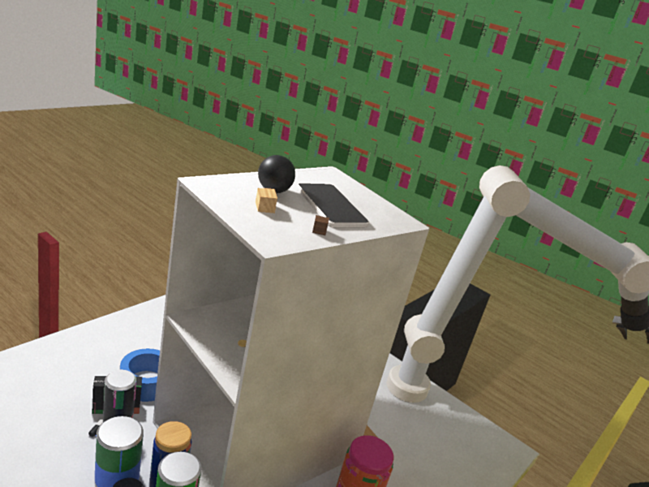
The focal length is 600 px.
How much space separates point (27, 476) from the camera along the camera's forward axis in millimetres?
1004

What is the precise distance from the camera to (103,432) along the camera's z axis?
3.208 feet

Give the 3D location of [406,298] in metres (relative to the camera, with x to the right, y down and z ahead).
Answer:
(0.138, 0.093, 1.017)

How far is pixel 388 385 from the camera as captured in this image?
1.39m

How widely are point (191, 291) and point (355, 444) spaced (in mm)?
393

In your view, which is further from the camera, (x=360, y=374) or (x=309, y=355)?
(x=360, y=374)

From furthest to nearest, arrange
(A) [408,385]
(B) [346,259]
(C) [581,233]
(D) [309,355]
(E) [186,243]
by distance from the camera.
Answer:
(A) [408,385]
(C) [581,233]
(E) [186,243]
(D) [309,355]
(B) [346,259]

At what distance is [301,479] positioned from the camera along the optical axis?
109.7 centimetres

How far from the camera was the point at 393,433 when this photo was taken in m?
1.27

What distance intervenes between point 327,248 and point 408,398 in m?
0.66

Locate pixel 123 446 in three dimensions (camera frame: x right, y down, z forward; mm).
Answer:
(-322, 325, 962)

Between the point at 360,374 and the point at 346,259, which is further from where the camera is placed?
the point at 360,374

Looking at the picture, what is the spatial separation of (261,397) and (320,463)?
0.29m

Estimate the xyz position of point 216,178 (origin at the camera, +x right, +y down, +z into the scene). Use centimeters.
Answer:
(-17.3, -10.3, 96.1)

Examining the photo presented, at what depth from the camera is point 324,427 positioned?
1057 mm

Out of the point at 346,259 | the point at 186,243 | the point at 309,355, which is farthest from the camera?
the point at 186,243

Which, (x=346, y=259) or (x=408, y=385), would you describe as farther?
(x=408, y=385)

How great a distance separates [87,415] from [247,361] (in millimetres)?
485

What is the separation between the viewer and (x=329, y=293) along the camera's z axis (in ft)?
2.90

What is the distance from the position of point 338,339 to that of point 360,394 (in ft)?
0.59

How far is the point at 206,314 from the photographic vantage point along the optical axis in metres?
1.06

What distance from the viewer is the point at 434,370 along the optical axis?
2.63 metres

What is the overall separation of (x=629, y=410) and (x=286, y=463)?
601 mm
